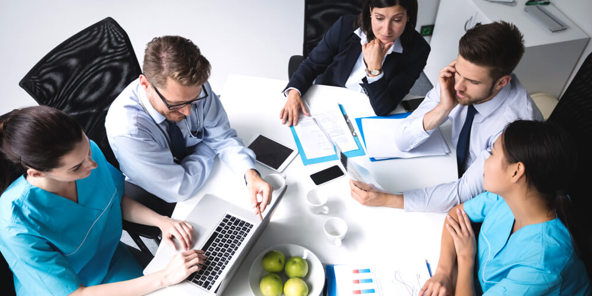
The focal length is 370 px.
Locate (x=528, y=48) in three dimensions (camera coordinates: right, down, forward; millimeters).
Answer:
(1499, -642, 2357)

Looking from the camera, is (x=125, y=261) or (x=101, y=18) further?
(x=101, y=18)

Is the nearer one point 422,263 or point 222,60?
point 422,263

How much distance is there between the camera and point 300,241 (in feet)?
4.36

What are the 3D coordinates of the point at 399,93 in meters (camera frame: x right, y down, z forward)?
(0.53, -0.28, 1.87)

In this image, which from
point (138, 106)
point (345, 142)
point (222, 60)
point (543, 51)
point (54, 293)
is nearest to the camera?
point (54, 293)

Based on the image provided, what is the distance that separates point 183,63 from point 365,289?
38.7 inches

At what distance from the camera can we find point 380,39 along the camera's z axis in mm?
1863

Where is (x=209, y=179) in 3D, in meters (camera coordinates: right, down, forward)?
(-0.36, 0.13, 1.53)

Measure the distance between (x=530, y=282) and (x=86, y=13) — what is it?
10.1 feet

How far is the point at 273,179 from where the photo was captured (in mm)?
1464

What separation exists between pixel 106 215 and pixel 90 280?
25 centimetres

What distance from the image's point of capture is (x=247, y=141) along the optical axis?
1.69 metres

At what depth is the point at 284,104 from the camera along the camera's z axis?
1869mm

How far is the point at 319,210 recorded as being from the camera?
1.40m

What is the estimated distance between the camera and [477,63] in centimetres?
147

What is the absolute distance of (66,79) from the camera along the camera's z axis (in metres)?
1.47

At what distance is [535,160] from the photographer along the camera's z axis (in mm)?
1107

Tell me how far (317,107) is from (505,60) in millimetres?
847

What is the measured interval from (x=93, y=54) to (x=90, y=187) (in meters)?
0.60

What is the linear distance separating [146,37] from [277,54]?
1036 millimetres

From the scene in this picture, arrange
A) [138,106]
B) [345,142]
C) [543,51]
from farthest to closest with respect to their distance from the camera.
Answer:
[543,51] > [345,142] > [138,106]
